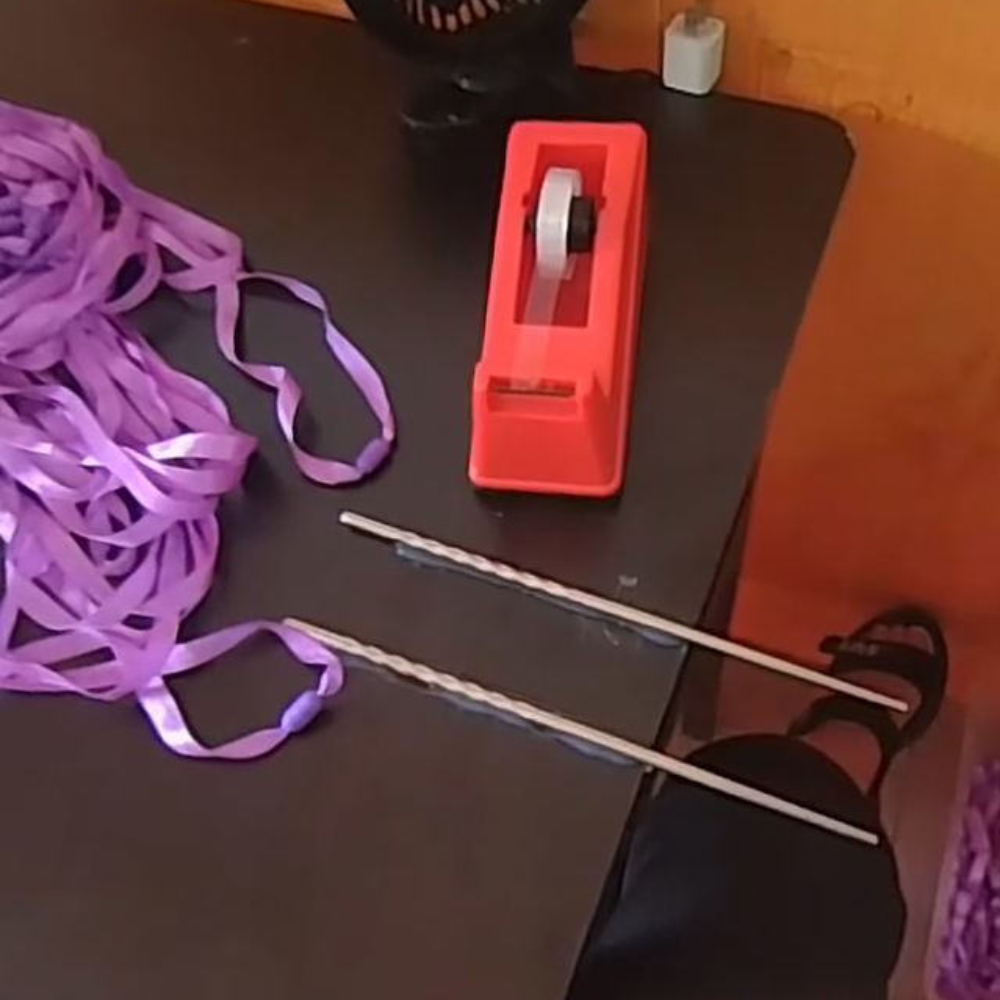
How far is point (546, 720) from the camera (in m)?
0.381
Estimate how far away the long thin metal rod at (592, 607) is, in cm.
40.5
